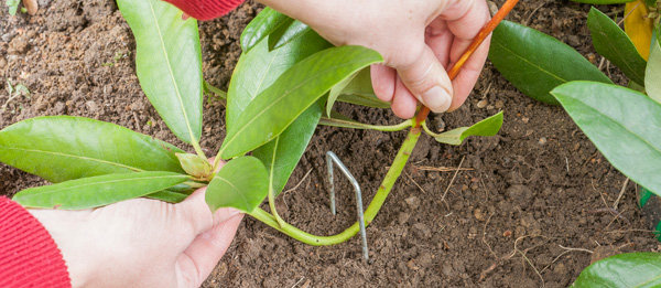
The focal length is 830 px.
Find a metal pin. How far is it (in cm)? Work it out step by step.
Pixel: (358, 196)
Endpoints: (331, 151), (368, 259)
Apparent size = √((368 - 331)² + (259 - 151)²) = 114 px
Actual size ≈ 7.2 cm
Distance from the camera = focal length × actual size / apparent size = 830 × 7.2 / 114 = 52.4 cm
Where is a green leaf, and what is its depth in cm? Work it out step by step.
Pixel: (98, 191)
Endpoints: (14, 200), (186, 178)
Apparent size = √((186 - 14)² + (200 - 178)²) = 173 px
Actual size ≈ 9.3 cm
Distance from the camera = focal length × actual size / apparent size = 830 × 9.3 / 173 = 44.6 cm
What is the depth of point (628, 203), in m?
0.55
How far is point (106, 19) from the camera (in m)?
0.60
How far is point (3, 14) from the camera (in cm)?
61.0
